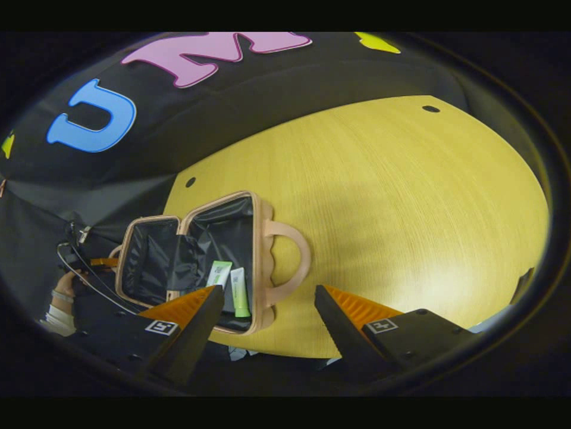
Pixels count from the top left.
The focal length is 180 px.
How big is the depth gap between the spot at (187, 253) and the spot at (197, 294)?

My estimate is 8.8 in.

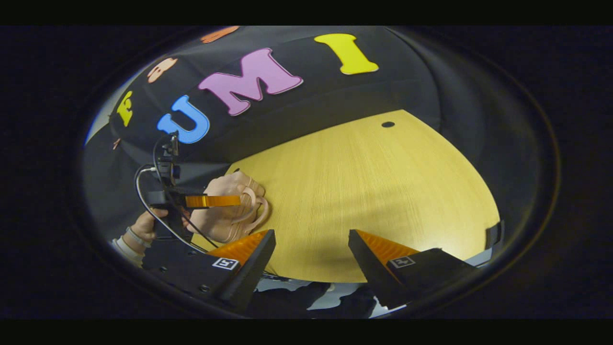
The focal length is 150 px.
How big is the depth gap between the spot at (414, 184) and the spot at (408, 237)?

My estimate is 2.7 in.

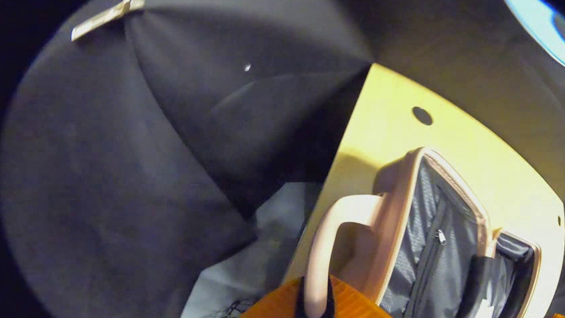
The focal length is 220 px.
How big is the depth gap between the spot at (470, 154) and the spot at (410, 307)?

My estimate is 7.7 in.

